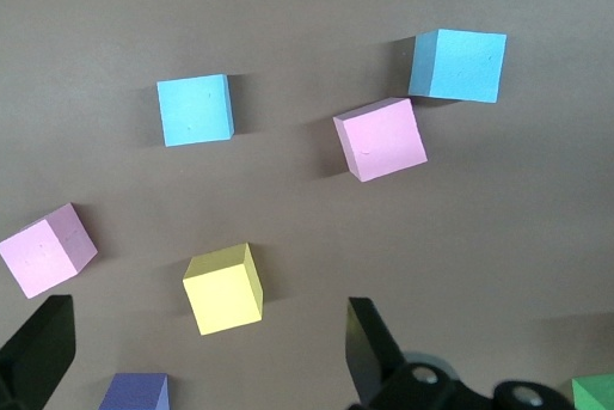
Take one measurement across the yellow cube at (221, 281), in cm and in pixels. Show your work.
Physical size ≈ 7.6 cm
Opposite edges: (213, 252), (234, 326)
Size in pixels = √((234 − 213)² + (326 − 252)²) = 77 px
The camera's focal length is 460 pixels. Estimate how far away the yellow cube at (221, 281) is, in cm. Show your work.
Distance = focal length × physical size / size in pixels = 460 × 7.6 / 77 = 45.4 cm
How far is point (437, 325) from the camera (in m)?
0.502
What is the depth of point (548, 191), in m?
0.475
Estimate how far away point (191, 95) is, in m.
0.419
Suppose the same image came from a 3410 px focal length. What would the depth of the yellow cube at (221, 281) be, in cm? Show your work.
Distance = focal length × physical size / size in pixels = 3410 × 7.6 / 77 = 336.6 cm
